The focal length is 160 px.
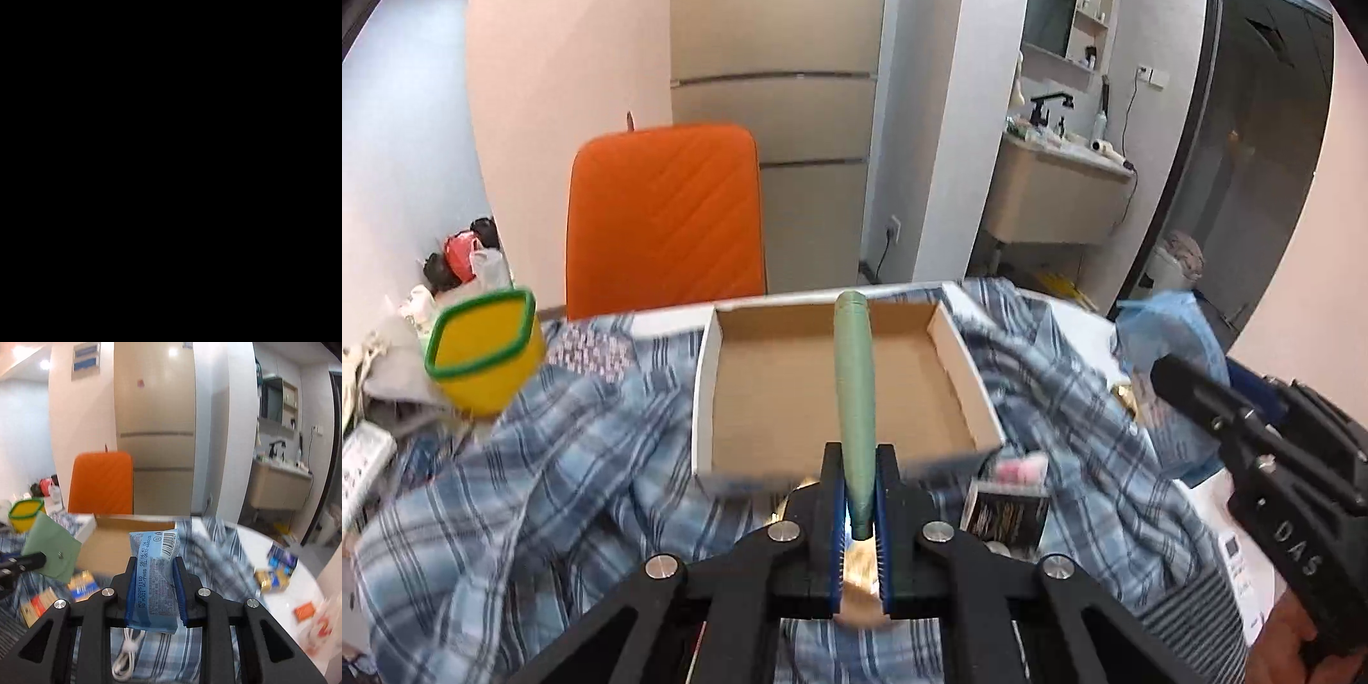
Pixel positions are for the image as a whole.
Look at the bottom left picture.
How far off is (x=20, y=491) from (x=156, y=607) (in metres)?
3.336

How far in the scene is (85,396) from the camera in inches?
43.49

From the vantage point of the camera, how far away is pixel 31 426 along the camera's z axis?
1.831 metres

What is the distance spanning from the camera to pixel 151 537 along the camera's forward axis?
131 millimetres

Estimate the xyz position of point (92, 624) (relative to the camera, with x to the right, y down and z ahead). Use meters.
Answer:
(-0.031, 0.046, 0.049)

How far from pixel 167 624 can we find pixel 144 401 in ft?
3.509

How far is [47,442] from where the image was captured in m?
2.331

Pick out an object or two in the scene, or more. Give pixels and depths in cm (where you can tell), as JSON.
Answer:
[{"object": "blue tissue packet", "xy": [153, 573], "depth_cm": 10.8}, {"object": "table", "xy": [287, 594]}]

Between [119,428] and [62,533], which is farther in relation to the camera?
[119,428]

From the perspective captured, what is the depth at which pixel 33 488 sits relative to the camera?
84.82 inches

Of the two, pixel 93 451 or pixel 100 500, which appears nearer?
pixel 100 500

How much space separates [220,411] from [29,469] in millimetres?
3234

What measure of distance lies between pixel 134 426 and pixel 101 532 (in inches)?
30.47

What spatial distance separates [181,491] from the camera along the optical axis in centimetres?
115.3

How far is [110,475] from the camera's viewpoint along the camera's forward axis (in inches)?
25.73

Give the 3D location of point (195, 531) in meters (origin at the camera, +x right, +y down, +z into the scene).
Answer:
(0.072, 0.054, 0.469)

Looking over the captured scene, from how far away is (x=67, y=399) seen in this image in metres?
1.082
